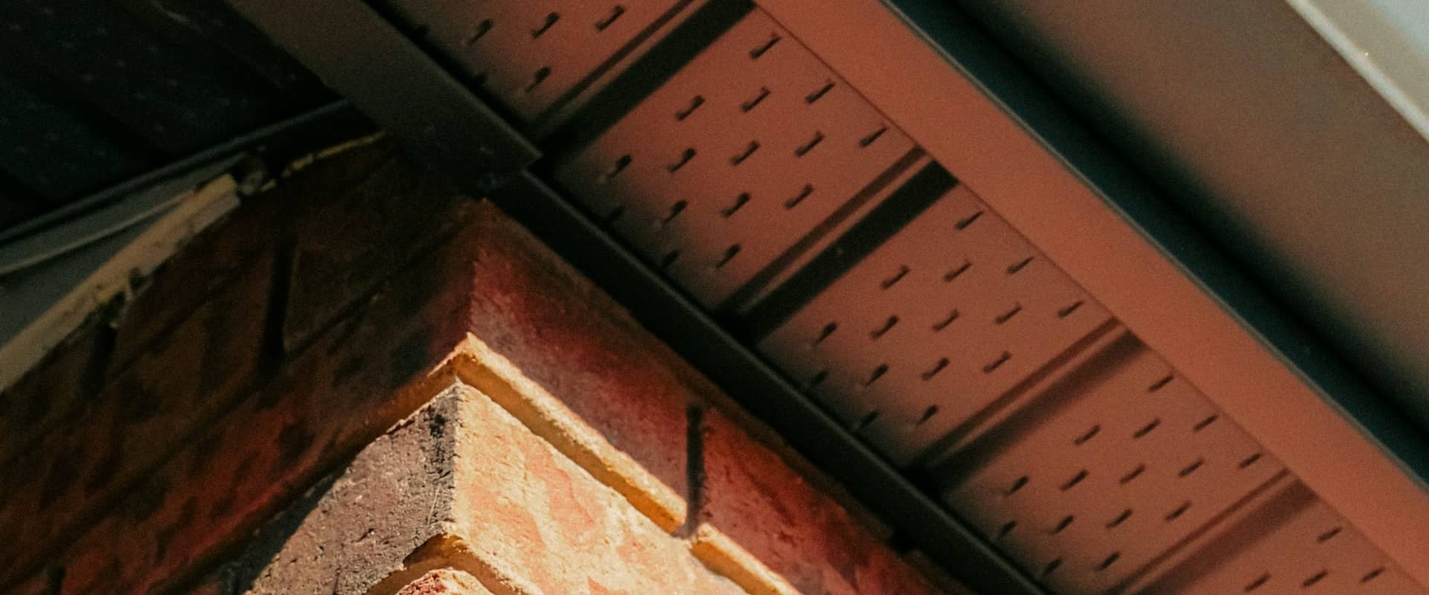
the depth at the red brick near (577,346) in meters? Just the number.
0.802
